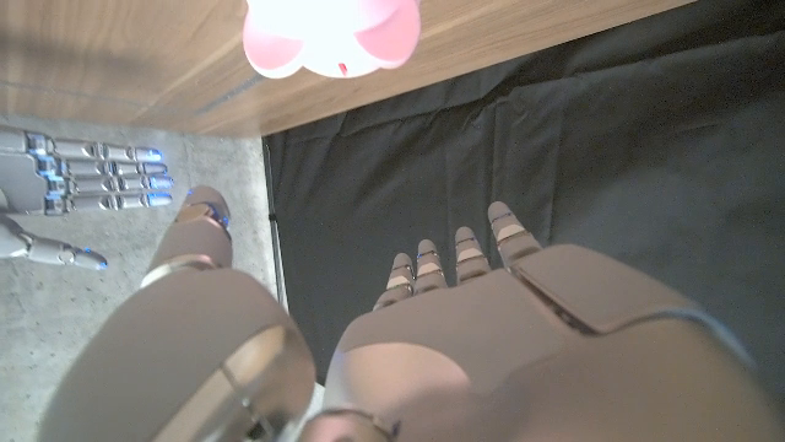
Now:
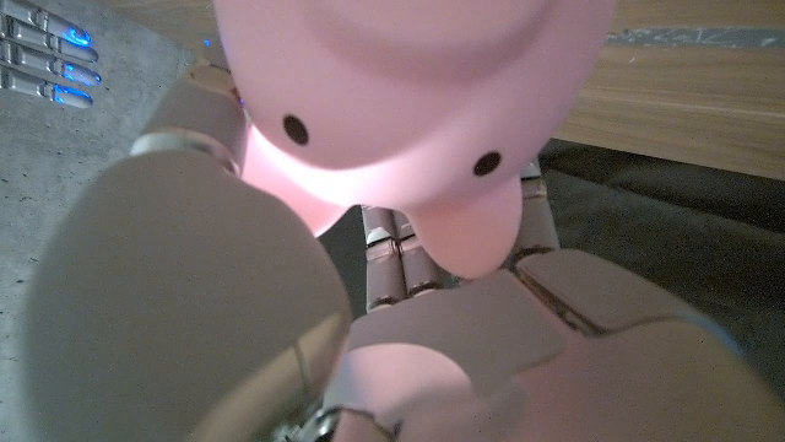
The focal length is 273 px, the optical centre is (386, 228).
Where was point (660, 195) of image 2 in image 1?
[613, 62]
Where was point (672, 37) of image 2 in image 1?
out of view
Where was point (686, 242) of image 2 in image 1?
[650, 90]
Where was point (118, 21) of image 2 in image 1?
[134, 134]
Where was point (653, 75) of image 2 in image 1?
out of view
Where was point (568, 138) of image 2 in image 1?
[516, 53]
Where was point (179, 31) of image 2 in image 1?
[181, 118]
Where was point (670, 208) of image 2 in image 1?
[625, 68]
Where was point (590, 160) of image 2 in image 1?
[543, 63]
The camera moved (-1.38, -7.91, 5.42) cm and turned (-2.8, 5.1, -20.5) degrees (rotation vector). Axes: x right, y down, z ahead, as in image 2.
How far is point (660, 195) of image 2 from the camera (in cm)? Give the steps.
In image 1: (613, 62)
Lens distortion: small, but non-square pixels can throw off triangulation
Depth by eye ≈ 37.7 cm
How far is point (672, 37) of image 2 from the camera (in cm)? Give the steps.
In image 1: out of view, so can't triangulate
Depth by eye ≈ 17.6 cm
